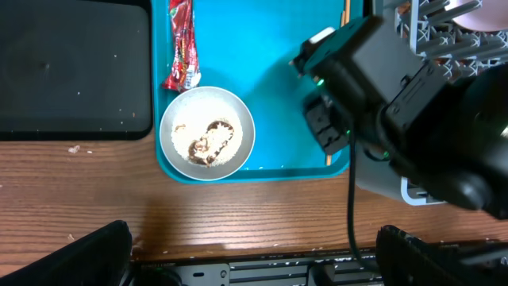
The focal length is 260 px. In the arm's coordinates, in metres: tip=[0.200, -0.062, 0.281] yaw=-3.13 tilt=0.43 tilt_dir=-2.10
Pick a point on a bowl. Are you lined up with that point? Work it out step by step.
Bowl: at (189, 102)
Going straight down, the gripper lands at: (209, 151)
Offset right in the picture ≈ -0.025 m
Offset up in the picture ≈ 0.065 m
Picture right, in the arm's axes = (cos(yaw), sin(yaw)) = (cos(-3.13), sin(-3.13)) = (-1.000, -0.012)
Picture up, in the arm's axes = (-sin(yaw), cos(yaw)) = (0.012, -1.000)
Move = offset right × picture right + offset up × picture up = -0.025 × (-1.000, -0.012) + 0.065 × (0.012, -1.000) = (0.026, -0.065) m
New position = tip + move = (0.200, -0.062) + (0.026, -0.065) = (0.226, -0.127) m
Distance to move = √(0.026² + (-0.065)²) = 0.070 m
Lined up (within 0.02 m)? 0.070 ≥ 0.02, so no
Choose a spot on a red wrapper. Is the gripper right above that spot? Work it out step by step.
Red wrapper: at (184, 78)
Going straight down, the gripper lands at: (209, 151)
Offset right in the picture ≈ -0.031 m
Offset up in the picture ≈ 0.093 m
Picture right, in the arm's axes = (cos(yaw), sin(yaw)) = (cos(-3.13), sin(-3.13)) = (-1.000, -0.012)
Picture up, in the arm's axes = (-sin(yaw), cos(yaw)) = (0.012, -1.000)
Move = offset right × picture right + offset up × picture up = -0.031 × (-1.000, -0.012) + 0.093 × (0.012, -1.000) = (0.032, -0.093) m
New position = tip + move = (0.200, -0.062) + (0.032, -0.093) = (0.232, -0.155) m
Distance to move = √(0.032² + (-0.093)²) = 0.098 m
Lined up (within 0.02 m)? 0.098 ≥ 0.02, so no
